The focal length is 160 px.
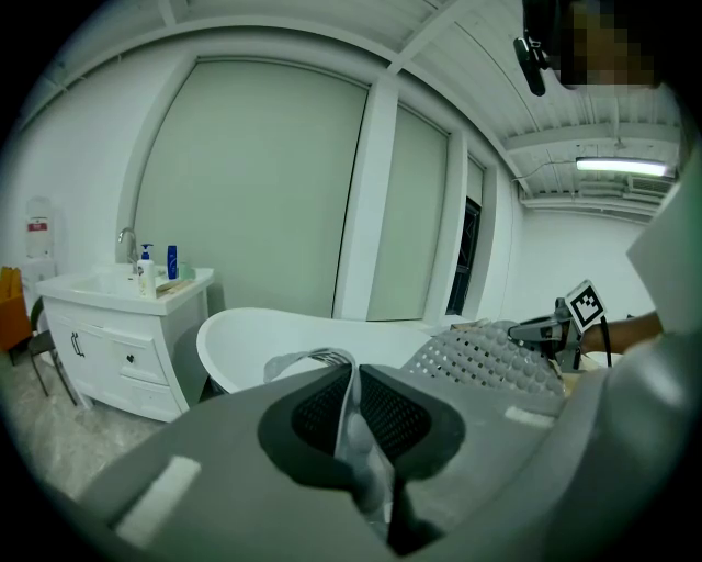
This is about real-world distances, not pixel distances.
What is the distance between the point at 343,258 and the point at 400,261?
53.3 cm

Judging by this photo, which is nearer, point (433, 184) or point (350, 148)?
point (350, 148)

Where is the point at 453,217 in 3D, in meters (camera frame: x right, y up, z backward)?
(0.951, 0.617, -1.350)

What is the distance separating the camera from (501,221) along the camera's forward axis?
1.69 meters

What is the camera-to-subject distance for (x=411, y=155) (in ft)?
3.86

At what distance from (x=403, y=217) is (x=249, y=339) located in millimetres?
1356

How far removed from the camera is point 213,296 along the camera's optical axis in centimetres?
87.6

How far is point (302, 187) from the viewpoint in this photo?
96.1 cm

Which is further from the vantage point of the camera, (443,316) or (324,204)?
(443,316)

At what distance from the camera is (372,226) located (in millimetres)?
1059

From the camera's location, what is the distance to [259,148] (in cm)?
78.7

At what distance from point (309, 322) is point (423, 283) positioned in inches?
44.53

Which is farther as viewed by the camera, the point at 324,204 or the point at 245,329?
the point at 324,204

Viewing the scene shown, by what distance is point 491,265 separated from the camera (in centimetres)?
173.2

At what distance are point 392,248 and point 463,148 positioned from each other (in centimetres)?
131.8

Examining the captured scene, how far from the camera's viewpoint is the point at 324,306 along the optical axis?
1.21m

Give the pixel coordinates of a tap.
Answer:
[133,249]

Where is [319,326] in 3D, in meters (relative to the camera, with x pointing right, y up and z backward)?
(-0.200, -0.266, -0.991)
